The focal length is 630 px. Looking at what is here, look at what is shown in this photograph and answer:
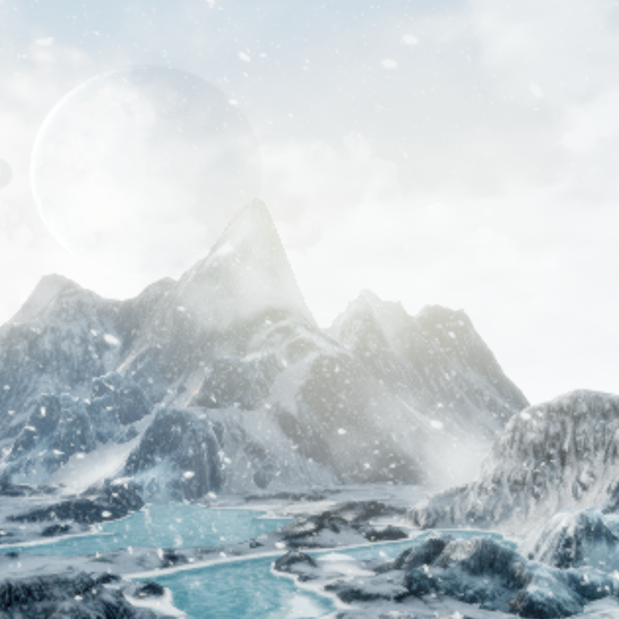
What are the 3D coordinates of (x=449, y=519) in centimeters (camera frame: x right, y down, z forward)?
(509, 814, 2824)

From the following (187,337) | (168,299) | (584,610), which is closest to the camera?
(584,610)

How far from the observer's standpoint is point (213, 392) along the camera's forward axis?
52.9m

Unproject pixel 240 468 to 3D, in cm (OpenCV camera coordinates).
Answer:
(-536, 1094, 4613)

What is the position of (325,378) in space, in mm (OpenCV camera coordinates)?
(635, 5395, 54264)

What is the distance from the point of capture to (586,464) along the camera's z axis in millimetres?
27942

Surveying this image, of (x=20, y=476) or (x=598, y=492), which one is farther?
(x=20, y=476)

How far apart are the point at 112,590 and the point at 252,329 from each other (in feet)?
182

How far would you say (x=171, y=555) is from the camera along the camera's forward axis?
1968cm

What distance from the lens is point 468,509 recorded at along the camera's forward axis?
28.6 meters

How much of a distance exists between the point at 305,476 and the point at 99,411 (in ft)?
70.5

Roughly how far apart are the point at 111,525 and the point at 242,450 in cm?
1851

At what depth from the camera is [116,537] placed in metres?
25.7

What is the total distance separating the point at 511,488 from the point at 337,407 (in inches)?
939

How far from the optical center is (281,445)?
159 ft

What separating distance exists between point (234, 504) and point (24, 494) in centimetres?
1302

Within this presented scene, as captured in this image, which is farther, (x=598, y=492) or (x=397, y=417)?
(x=397, y=417)

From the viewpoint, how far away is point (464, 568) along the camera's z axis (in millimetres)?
15829

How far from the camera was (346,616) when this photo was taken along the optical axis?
1368 centimetres

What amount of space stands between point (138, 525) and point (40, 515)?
4.62 meters

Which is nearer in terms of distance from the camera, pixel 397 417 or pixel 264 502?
pixel 264 502

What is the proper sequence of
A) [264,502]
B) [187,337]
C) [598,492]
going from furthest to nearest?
[187,337]
[264,502]
[598,492]

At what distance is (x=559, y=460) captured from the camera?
94.6 ft
